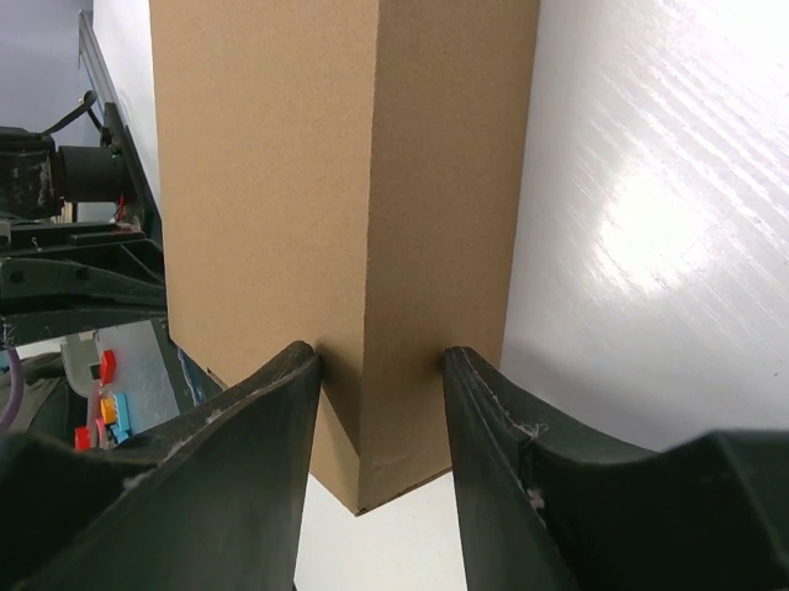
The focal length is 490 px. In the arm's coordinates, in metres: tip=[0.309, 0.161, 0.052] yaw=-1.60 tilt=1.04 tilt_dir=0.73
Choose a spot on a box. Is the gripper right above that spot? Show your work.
Box: pixel (340, 138)
Where the gripper would land: (383, 352)
Gap right in the picture ≈ -0.001 m
Gap up in the picture ≈ 0.062 m
Picture right, in the arm's axes = (cos(yaw), sin(yaw)) = (cos(-1.60), sin(-1.60)) = (-0.029, -1.000)
Picture up, in the arm's axes = (-sin(yaw), cos(yaw)) = (1.000, -0.029)
Move = gap right · picture right + gap up · picture up = -0.001 · (-0.029, -1.000) + 0.062 · (1.000, -0.029) = (0.062, -0.001) m
Goal = tip + move = (0.309, 0.161) + (0.062, -0.001) = (0.371, 0.160) m
Length of the move = √(0.062² + (-0.001)²) = 0.062 m
Lined up (within 0.02 m)? 0.062 ≥ 0.02, so no
